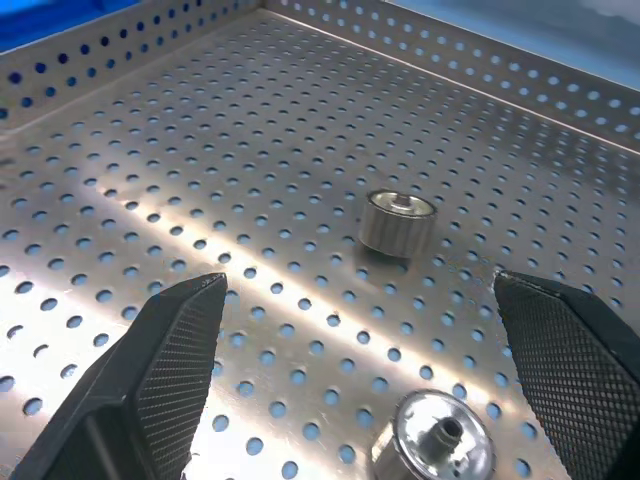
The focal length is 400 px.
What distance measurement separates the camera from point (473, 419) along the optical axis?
0.147 metres

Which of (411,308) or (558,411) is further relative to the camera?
(411,308)

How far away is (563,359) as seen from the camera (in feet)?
0.242

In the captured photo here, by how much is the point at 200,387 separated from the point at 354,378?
4.18 inches

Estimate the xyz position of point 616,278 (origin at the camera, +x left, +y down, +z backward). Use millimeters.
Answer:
(-183, 23, -236)

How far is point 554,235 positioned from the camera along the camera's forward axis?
0.833 feet

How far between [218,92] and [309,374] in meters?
0.230

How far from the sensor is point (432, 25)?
349 mm

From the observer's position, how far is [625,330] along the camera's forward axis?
0.224ft

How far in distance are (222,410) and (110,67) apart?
260 millimetres

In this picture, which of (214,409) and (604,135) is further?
(604,135)

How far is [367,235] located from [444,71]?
0.786 ft

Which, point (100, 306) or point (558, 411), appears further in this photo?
point (100, 306)

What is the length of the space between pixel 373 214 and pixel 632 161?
269mm

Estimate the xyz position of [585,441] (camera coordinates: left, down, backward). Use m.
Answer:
(-0.047, 0.035, -0.068)

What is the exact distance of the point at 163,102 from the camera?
0.944ft

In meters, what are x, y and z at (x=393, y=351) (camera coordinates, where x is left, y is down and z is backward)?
(-0.038, 0.053, -0.187)

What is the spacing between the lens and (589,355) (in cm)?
6.7

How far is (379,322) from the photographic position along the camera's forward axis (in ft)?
0.635

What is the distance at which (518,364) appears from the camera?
0.090m

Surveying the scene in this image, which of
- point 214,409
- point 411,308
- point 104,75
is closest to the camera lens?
point 214,409

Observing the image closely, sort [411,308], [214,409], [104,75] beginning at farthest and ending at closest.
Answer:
[104,75] > [411,308] > [214,409]
